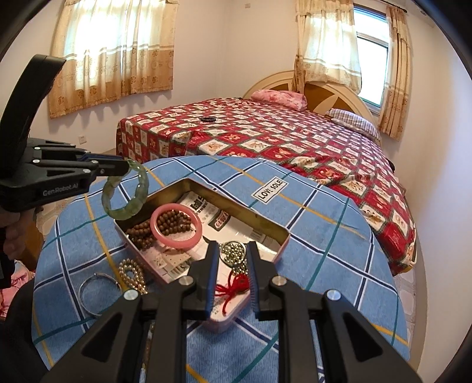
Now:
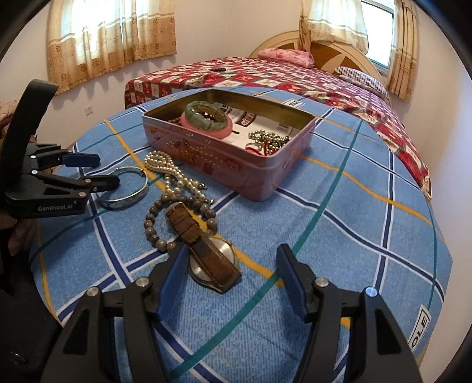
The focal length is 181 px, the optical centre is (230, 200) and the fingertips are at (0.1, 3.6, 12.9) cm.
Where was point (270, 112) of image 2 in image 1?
[245, 216]
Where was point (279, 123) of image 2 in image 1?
[253, 229]
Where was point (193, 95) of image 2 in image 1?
[167, 187]
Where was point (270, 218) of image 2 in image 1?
[224, 350]
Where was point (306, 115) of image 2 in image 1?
[282, 229]
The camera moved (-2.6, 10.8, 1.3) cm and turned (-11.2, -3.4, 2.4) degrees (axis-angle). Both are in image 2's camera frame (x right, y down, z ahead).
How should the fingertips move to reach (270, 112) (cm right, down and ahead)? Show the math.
Same point in image 1: (245, 216)
Lens distortion: too large to triangulate
Depth ≈ 25.2 cm
Right of the camera ≈ 6.3 cm
Down from the camera ≈ -13.7 cm
From the fingertips = (right, down, depth) - fingertips = (6.3, -13.7, 25.2) - (0.1, 3.6, 12.9) = (6.2, -17.3, 12.3) cm
Would the fingertips close on that exact spot? no
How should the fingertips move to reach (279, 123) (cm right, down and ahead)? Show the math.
Same point in image 1: (253, 229)
Lens distortion: too large to triangulate
Depth ≈ 25.5 cm
Right of the camera ≈ 7.6 cm
Down from the camera ≈ -12.0 cm
From the fingertips = (right, down, depth) - fingertips = (7.6, -12.0, 25.5) - (0.1, 3.6, 12.9) = (7.5, -15.6, 12.6) cm
Would the fingertips close on that exact spot? no
